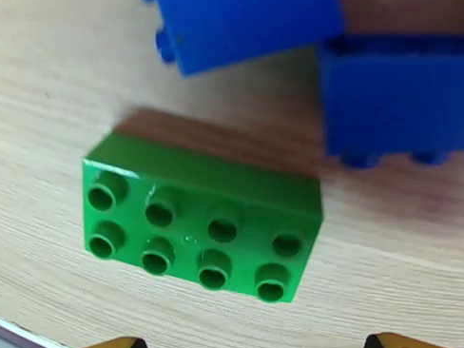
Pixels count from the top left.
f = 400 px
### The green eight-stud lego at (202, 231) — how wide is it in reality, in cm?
About 3.5 centimetres, judging by the image.

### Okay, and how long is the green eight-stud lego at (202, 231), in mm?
Around 60 millimetres long.

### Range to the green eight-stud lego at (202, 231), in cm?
About 10.0 centimetres from the camera.

